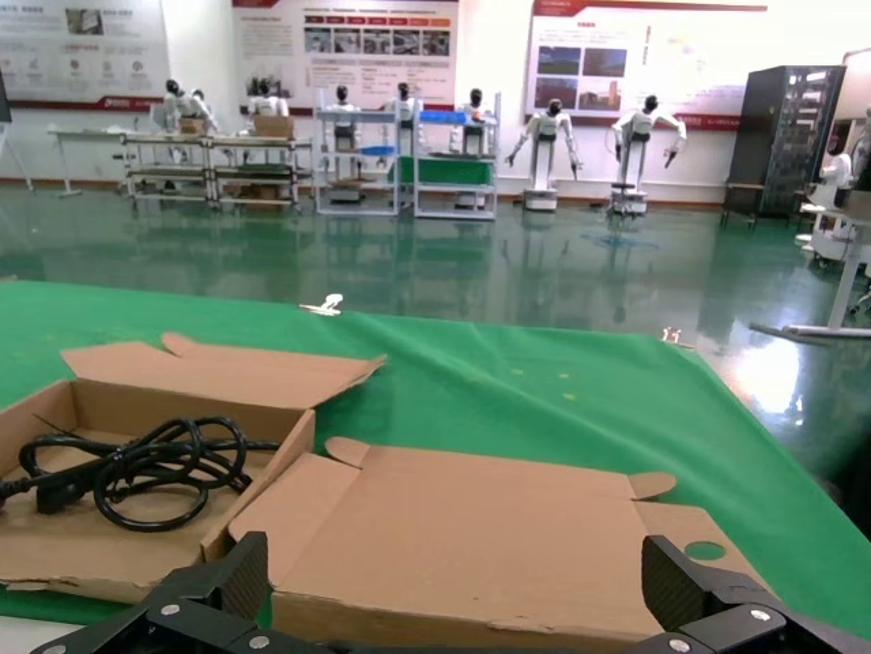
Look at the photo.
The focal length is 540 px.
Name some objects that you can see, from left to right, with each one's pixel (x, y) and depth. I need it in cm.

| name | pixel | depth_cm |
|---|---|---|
| wall poster board | [82, 55] | 568.4 |
| brown cardboard box | [120, 393] | 50.7 |
| white metal rack | [149, 157] | 593.6 |
| black power cable | [176, 451] | 39.8 |
| brown cardboard box | [187, 126] | 557.4 |
| brown cardboard box | [264, 126] | 559.6 |
| white humanoid robot | [267, 102] | 573.3 |
| white metal rack | [286, 173] | 576.5 |
| wall poster board | [302, 47] | 583.5 |
| white humanoid robot | [344, 132] | 572.3 |
| brown cardboard box | [368, 544] | 35.6 |
| white humanoid robot | [407, 104] | 541.4 |
| white humanoid robot | [477, 138] | 551.2 |
| white humanoid robot | [543, 128] | 560.3 |
| wall poster board | [602, 59] | 566.0 |
| white humanoid robot | [632, 131] | 544.9 |
| black server cabinet | [787, 116] | 517.3 |

